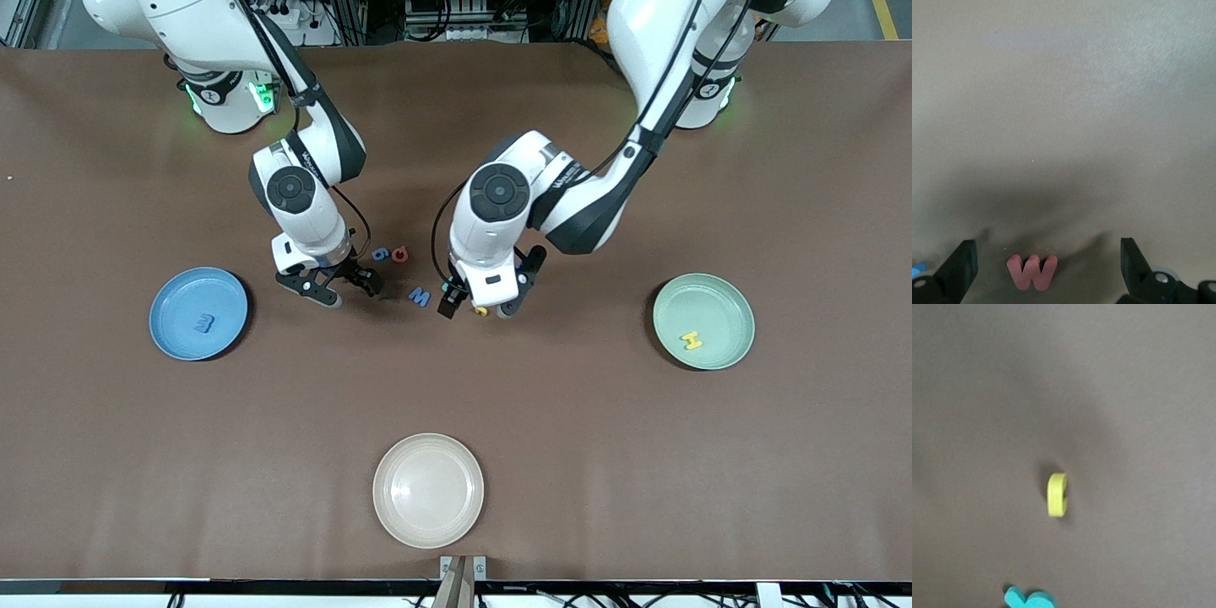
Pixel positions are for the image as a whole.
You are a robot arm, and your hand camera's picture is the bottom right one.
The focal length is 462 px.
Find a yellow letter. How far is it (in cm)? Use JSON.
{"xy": [1058, 494], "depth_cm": 26.4}
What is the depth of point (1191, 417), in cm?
27.1
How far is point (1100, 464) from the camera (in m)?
0.279
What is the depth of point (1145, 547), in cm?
29.4
